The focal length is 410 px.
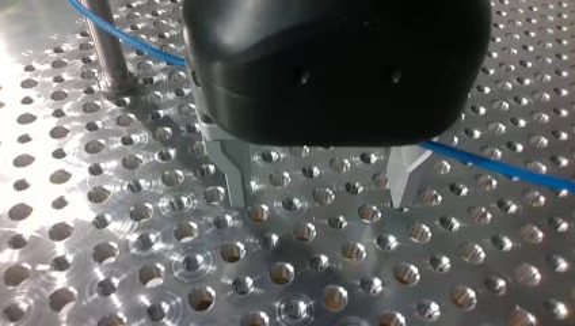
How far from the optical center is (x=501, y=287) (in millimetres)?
148

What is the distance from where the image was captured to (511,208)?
17.3 centimetres

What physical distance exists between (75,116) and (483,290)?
190 mm

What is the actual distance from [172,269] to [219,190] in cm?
3.8

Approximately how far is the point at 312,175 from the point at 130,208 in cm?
7.5

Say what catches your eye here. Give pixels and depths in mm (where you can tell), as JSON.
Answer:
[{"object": "blue cable", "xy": [495, 165]}, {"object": "upright post", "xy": [109, 50], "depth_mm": 192}]

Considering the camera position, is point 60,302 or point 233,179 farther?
point 233,179

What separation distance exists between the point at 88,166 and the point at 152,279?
6.3cm

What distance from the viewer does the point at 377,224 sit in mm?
162

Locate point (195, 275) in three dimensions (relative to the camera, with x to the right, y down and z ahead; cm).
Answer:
(-3.4, 3.5, 14.4)

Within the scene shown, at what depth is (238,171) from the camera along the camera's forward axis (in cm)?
17.5

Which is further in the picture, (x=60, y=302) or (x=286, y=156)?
(x=286, y=156)

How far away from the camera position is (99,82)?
0.689 ft

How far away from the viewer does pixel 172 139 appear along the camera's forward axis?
18.8 cm

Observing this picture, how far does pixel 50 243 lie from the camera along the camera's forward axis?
0.491 feet

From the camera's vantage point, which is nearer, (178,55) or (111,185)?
(111,185)

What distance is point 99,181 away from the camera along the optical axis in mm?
170

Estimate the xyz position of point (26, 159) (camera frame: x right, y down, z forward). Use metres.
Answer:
(-0.113, -0.007, 0.176)
